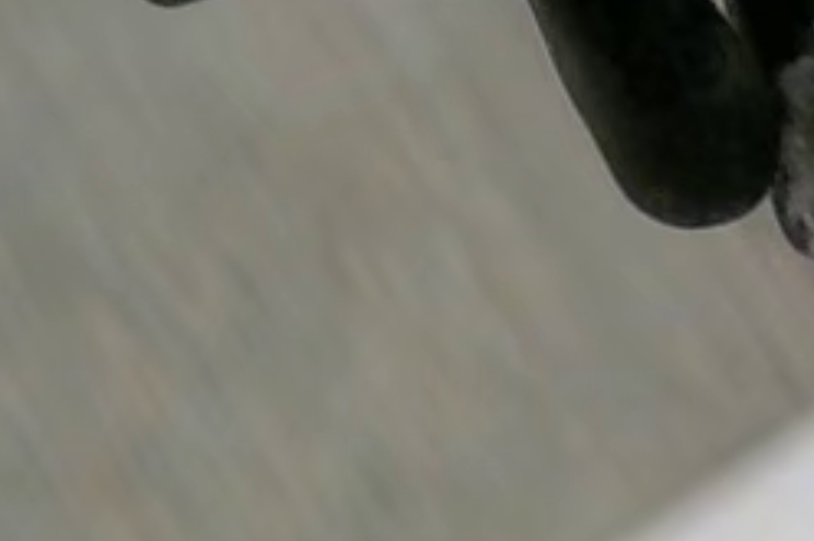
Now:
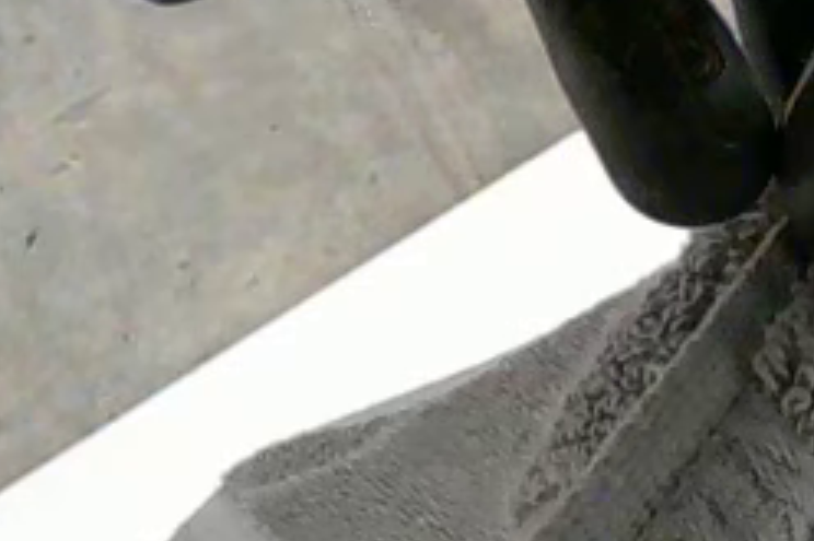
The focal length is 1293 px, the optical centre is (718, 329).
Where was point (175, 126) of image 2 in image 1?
[517, 361]
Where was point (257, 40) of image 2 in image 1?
[599, 267]
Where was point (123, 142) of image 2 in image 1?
[465, 380]
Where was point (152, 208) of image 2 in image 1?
[493, 448]
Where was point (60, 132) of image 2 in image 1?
[405, 374]
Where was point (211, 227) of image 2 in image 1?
[552, 466]
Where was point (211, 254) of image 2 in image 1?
[551, 494]
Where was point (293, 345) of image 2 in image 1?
out of view
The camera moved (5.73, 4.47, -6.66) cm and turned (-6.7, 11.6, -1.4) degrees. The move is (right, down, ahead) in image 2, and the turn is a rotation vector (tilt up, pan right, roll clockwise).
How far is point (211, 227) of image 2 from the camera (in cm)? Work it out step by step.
Same point in image 1: (552, 466)
Lens distortion: small
With the camera's turn undone = (552, 466) rotated by (6.7, -11.6, 1.4) degrees = (275, 309)
Shift in y = 309 − 227 = 82 px
Pixels from centre = 309 − 329 = -20 px
Depth = (focal length × move down − pixels from centre × move ahead) ÷ shift = (1293 × 4.47 − (-20) × (-6.66)) ÷ 82 = (5779.71 − 133.2) ÷ 82 = 5646.51 ÷ 82 = 68.9 cm
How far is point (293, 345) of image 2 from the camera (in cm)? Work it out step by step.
Same point in image 1: out of view, so can't triangulate
Estimated depth ≈ 65.7 cm
